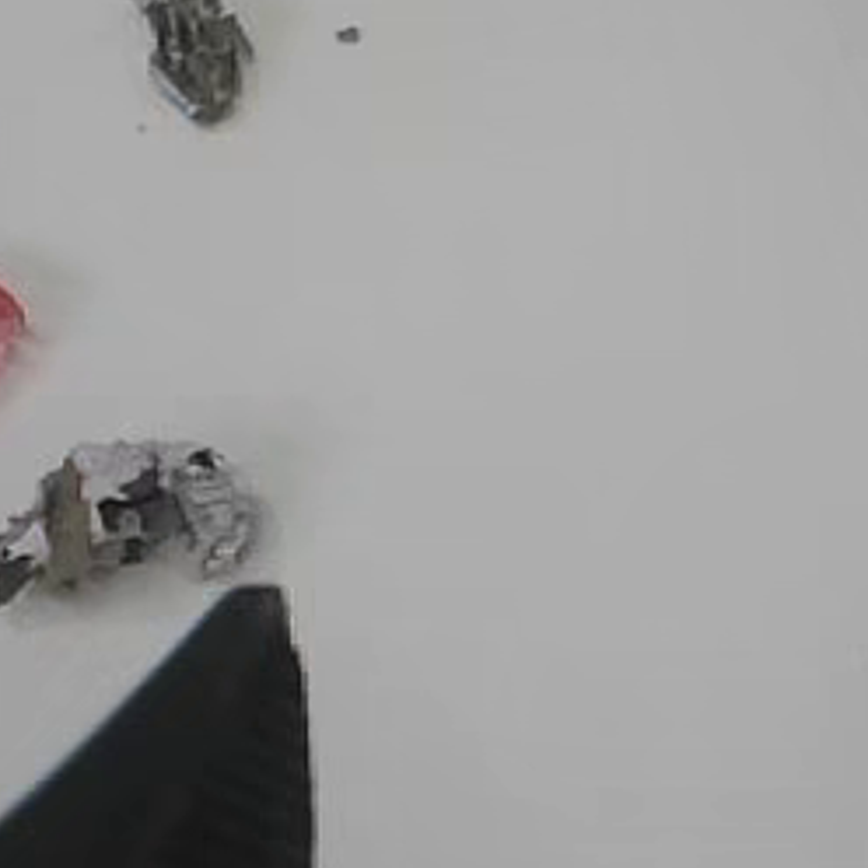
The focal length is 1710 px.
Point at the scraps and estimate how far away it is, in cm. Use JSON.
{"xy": [124, 512], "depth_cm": 35.2}
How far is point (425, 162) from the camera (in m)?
0.44
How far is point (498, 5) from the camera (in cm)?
46.9
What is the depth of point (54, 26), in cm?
47.3
